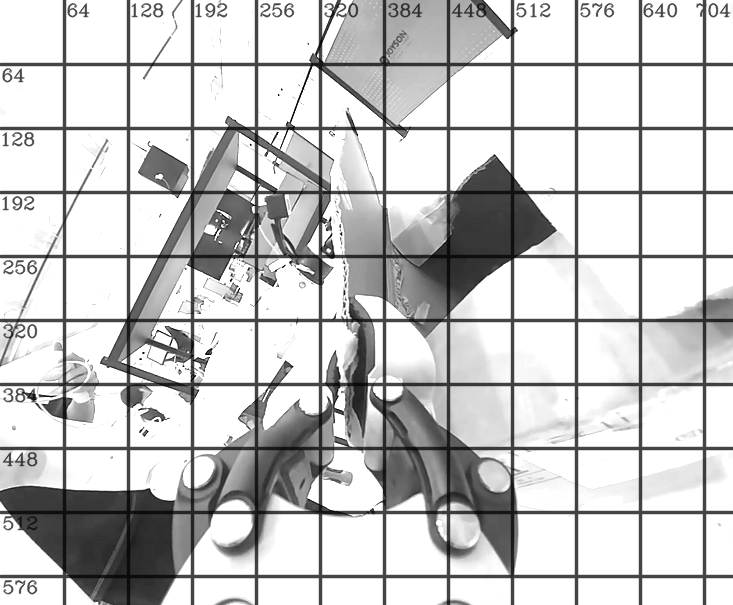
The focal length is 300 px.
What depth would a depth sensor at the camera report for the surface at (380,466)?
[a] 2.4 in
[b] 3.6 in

b

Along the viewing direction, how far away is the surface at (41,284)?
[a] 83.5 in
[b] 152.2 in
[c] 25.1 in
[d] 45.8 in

b

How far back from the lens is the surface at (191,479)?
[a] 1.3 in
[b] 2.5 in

b

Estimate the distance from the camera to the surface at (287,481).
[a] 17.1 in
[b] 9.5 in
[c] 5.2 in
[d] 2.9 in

d

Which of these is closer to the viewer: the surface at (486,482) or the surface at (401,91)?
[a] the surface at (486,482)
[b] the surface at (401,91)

a

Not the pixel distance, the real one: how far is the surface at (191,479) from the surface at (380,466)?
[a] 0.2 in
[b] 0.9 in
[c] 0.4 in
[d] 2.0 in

d

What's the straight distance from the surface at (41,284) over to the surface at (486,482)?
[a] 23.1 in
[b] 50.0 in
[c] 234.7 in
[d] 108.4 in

c

